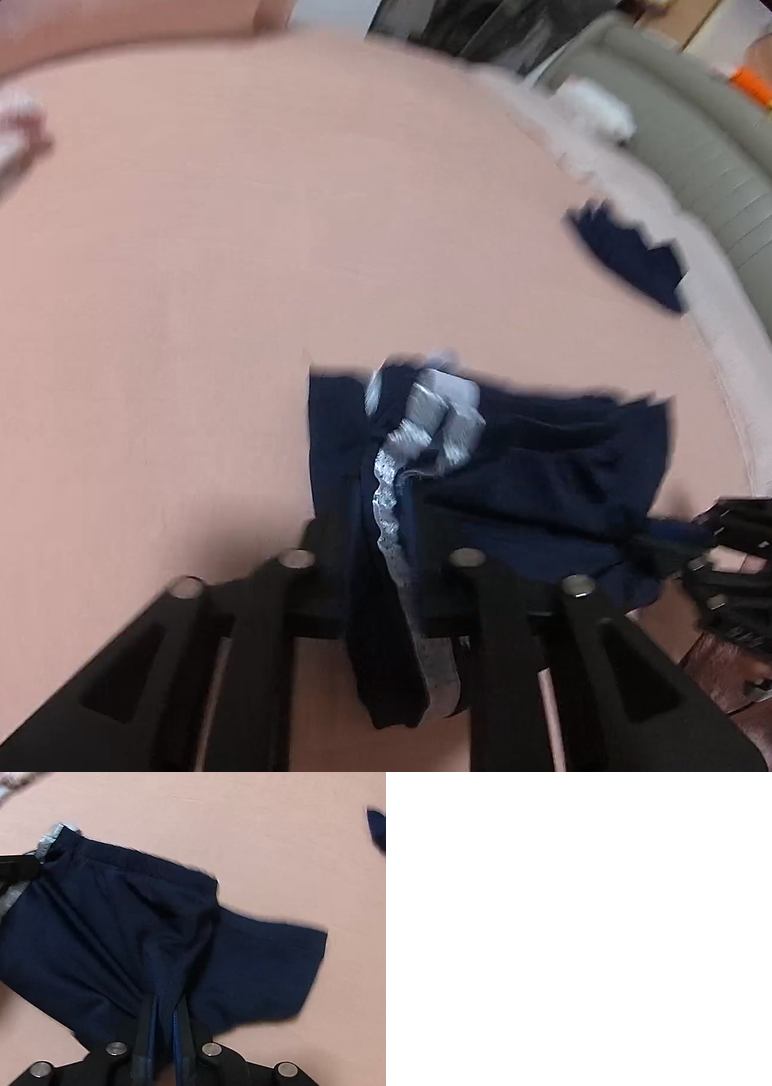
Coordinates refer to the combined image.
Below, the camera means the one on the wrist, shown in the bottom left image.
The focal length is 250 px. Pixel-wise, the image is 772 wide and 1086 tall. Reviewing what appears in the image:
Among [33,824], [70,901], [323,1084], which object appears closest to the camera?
[323,1084]

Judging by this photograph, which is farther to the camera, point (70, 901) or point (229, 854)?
point (229, 854)

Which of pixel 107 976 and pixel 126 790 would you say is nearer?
pixel 107 976

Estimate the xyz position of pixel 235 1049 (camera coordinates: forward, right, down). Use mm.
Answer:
(125, 25, 66)

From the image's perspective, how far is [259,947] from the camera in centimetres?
14.4

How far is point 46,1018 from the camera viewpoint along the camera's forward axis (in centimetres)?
13.5

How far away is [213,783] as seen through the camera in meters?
0.251

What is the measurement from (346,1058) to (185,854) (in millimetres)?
188

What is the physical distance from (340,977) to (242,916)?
7.8cm

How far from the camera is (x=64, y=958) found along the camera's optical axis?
0.444 ft

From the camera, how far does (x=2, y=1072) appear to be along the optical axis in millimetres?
114

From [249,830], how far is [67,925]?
0.557 ft

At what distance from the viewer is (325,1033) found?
126 mm

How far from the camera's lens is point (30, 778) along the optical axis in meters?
0.315

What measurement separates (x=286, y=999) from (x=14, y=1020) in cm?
18.1

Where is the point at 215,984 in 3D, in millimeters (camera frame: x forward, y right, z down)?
(134, 13, 30)

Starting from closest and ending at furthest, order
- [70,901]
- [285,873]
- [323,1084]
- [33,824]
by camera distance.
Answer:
[323,1084], [70,901], [285,873], [33,824]

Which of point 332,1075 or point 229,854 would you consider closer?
point 332,1075

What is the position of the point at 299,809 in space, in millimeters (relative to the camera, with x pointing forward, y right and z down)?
(225, 115, -126)

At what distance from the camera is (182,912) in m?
0.145

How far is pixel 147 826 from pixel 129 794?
0.073m

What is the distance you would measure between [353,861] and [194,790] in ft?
0.584

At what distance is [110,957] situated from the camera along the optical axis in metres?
0.136
